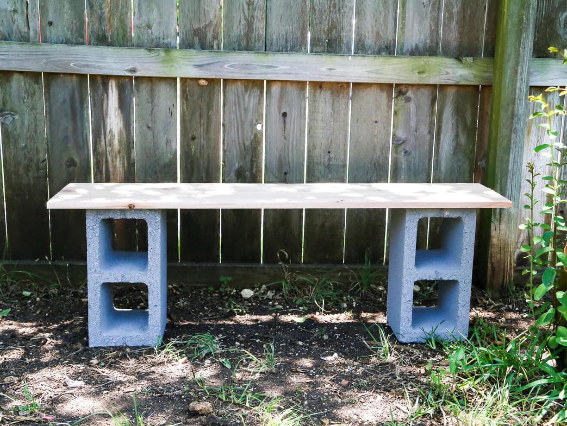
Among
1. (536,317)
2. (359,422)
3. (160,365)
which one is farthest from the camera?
(536,317)

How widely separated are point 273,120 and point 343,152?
17.9 inches

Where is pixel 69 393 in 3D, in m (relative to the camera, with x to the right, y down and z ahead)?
(-0.86, 0.73, 2.34)

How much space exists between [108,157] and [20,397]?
1.49 m

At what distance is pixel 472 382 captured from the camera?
2325 mm

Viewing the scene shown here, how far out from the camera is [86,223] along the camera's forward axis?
8.62ft

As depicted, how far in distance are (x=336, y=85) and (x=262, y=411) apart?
6.33ft

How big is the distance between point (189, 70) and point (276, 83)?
1.63 ft

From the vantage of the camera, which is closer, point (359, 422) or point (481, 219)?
point (359, 422)

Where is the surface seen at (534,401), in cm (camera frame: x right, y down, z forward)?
(95, 71, 221)

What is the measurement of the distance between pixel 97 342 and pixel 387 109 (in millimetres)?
2033

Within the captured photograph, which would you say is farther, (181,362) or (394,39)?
(394,39)

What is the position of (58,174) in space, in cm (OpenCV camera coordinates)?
(-130, -22, 337)

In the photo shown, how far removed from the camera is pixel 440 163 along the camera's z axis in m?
3.50

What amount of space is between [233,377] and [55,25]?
214 cm

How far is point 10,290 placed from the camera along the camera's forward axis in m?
3.36

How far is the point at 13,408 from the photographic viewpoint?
7.29 feet

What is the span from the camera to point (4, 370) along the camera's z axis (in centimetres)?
254

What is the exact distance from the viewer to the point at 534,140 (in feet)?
11.3

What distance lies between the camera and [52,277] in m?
3.45

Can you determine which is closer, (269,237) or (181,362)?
(181,362)

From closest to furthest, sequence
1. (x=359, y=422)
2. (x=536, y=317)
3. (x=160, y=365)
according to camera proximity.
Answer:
1. (x=359, y=422)
2. (x=160, y=365)
3. (x=536, y=317)

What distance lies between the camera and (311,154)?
3.45 meters
